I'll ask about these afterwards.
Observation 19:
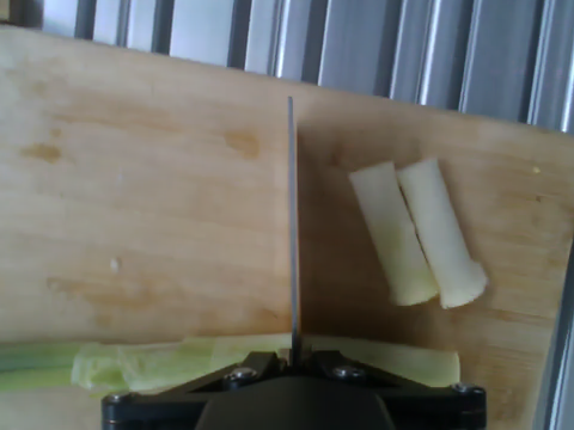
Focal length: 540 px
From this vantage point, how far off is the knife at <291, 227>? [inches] 8.5 in.
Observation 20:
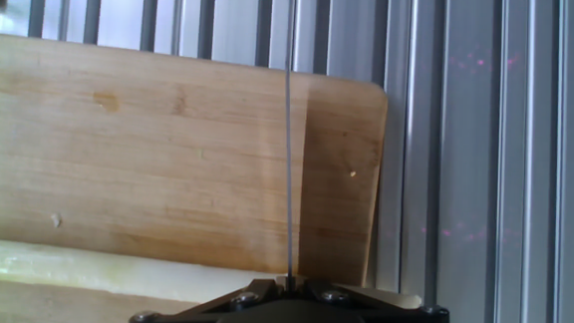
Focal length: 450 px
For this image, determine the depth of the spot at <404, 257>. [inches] 11.5 in.
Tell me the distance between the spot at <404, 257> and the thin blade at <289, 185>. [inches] 3.5 in.
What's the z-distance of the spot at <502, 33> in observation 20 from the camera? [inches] 11.7 in.
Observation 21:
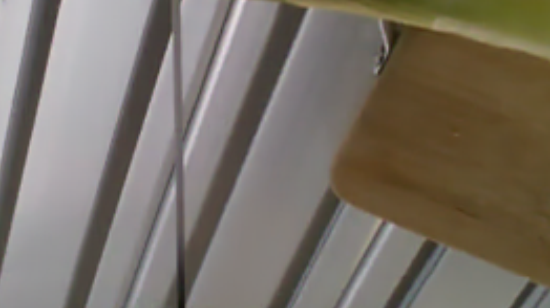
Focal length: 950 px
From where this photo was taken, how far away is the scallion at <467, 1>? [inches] 10.3 in.
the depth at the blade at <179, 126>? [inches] 12.5 in.
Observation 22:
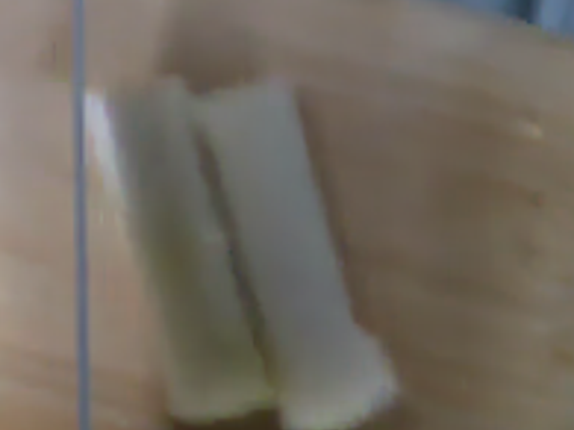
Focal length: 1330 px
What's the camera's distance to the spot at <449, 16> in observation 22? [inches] 12.0 in.
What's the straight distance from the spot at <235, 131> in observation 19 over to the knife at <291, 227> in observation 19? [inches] 1.7 in.
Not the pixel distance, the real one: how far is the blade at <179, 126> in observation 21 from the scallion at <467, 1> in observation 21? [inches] 4.2 in.
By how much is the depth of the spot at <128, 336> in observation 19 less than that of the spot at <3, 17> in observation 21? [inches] 3.9 in.
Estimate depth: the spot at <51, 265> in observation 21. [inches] 15.2 in.
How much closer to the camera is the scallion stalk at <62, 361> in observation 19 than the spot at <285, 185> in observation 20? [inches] 2.7 in.
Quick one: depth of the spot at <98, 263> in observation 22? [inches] 11.7 in.
